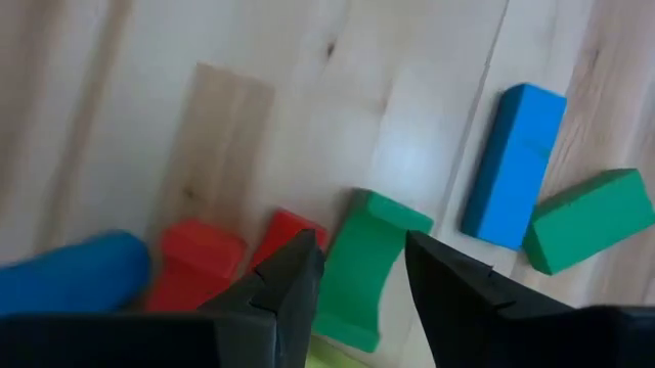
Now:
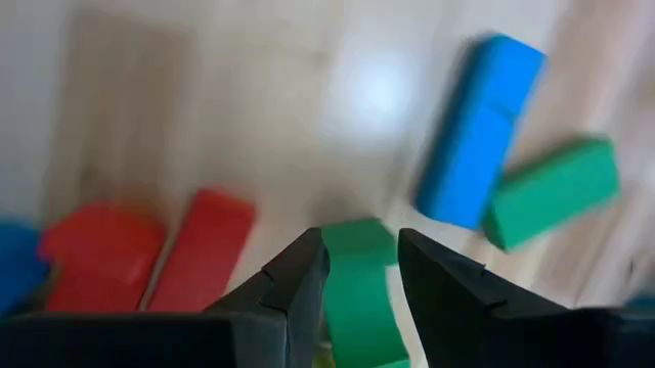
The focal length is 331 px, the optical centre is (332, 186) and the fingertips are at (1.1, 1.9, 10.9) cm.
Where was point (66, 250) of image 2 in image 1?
[169, 251]
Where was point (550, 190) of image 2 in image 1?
[586, 214]
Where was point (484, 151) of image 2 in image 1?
[521, 180]
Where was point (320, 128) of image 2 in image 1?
[375, 164]
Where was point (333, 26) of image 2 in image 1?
[388, 82]
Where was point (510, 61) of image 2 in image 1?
[534, 104]
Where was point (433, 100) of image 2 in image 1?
[472, 144]
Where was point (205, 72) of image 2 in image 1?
[286, 117]
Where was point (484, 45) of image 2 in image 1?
[512, 93]
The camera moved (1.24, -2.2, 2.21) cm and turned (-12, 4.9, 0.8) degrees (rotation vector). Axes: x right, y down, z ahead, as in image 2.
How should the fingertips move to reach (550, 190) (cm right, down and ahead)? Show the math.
Same point in image 1: (586, 214)
Lens distortion: small
Corrected for the turn = (586, 214) rotated by (12, -4.9, -0.8) degrees = (545, 142)
Parallax in y = 142 - 190 = -48 px
Pixels from centre = 142 - 186 = -44 px
Depth = (focal length * move down - pixels from centre * move ahead) / parallax = (331 * (-2.2) - (-44) * 2.21) / (-48) = (-728.2 - (-97.24)) / (-48) = -630.96 / (-48) = 13.1 cm
Right of the camera = (x - centre x) * depth / focal length = (550 - 332) * 13.1 / 331 = 8.6 cm
Down from the camera = (y - centre y) * depth / focal length = (190 - 186) * 13.1 / 331 = 0.2 cm
From the fingertips = (right, down, depth) - fingertips = (8.6, 0.2, 13.1) - (1.1, 1.9, 10.9) = (7.5, -1.7, 2.2) cm
Is that point where the fingertips would close? no
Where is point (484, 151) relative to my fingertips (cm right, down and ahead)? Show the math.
Same point in image 1: (521, 180)
Lens distortion: small
Corrected for the turn = (521, 180) rotated by (12, -4.9, -0.8) degrees = (489, 109)
Parallax in y = 109 - 151 = -42 px
Pixels from centre = 109 - 186 = -77 px
Depth = (focal length * move down - pixels from centre * move ahead) / parallax = (331 * (-2.2) - (-77) * 2.21) / (-42) = (-728.2 - (-170.17)) / (-42) = -558.03 / (-42) = 13.3 cm
Right of the camera = (x - centre x) * depth / focal length = (484 - 332) * 13.3 / 331 = 6.1 cm
Down from the camera = (y - centre y) * depth / focal length = (151 - 186) * 13.3 / 331 = -1.4 cm
From the fingertips = (right, down, depth) - fingertips = (6.1, -1.4, 13.3) - (1.1, 1.9, 10.9) = (5.0, -3.3, 2.4) cm
Is that point where the fingertips would close? no
